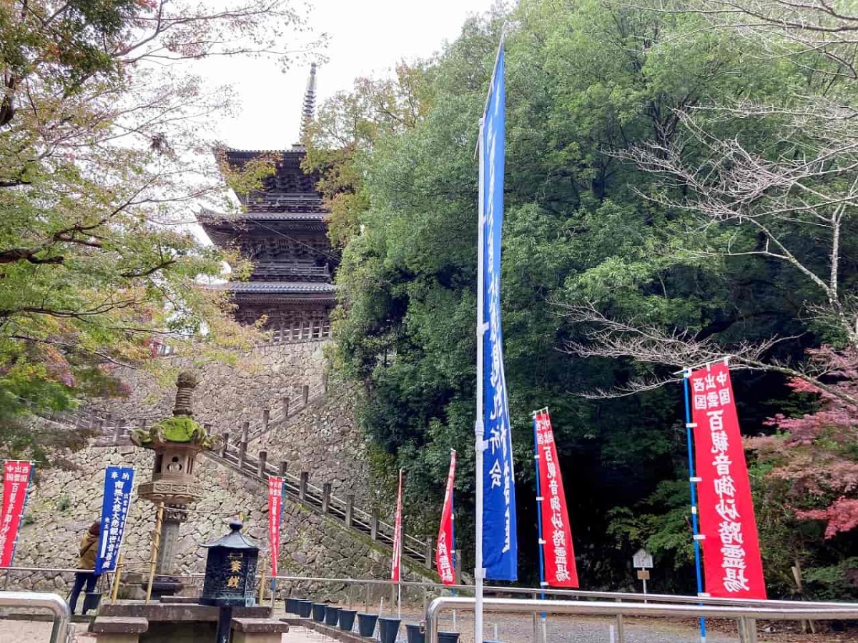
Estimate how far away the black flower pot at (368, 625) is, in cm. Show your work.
Opposite edges: (367, 613), (367, 637)
Physical span ≈ 33.5 cm
Apparent span = 637 − 613 = 24 px
Focal length ≈ 630 px
Depth = focal length × physical span / apparent span = 630 × 33.5 / 24 = 879.4 cm
